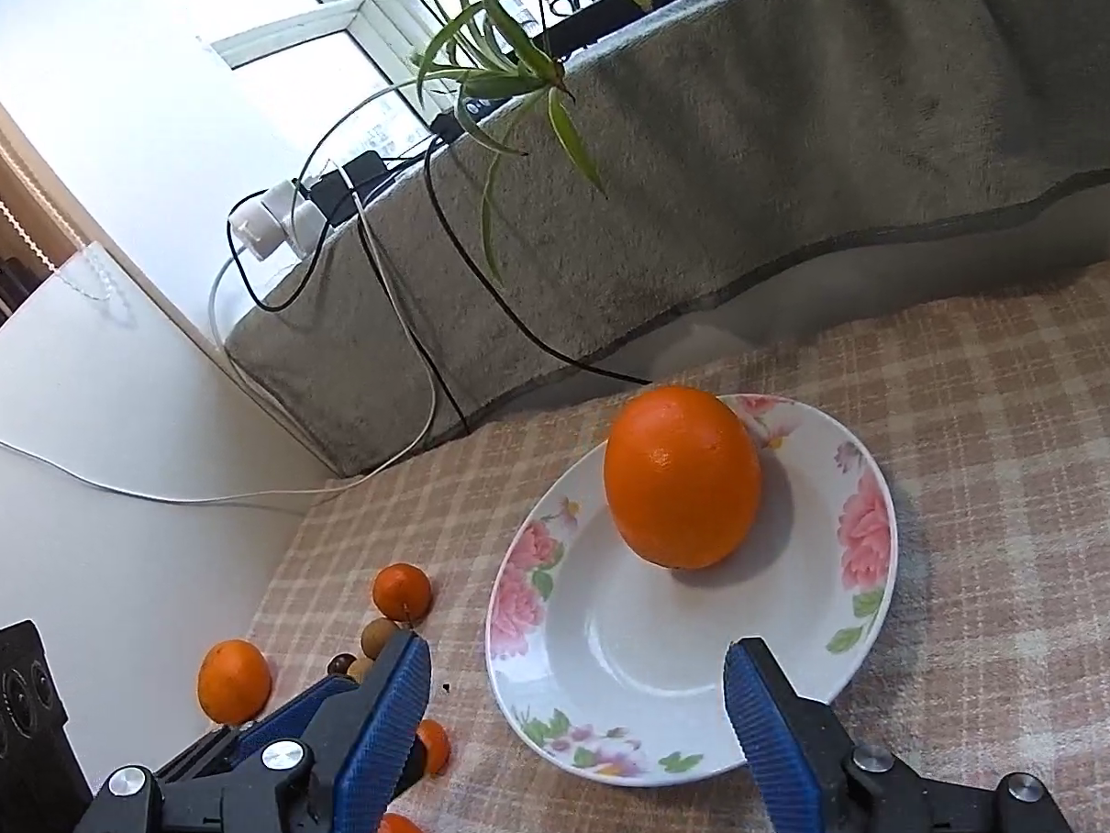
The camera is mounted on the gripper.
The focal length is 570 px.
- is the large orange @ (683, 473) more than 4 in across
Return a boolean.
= false
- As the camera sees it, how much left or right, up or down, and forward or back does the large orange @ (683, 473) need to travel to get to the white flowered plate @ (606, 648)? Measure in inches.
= left: 1.0, then down: 2.9, then forward: 1.4
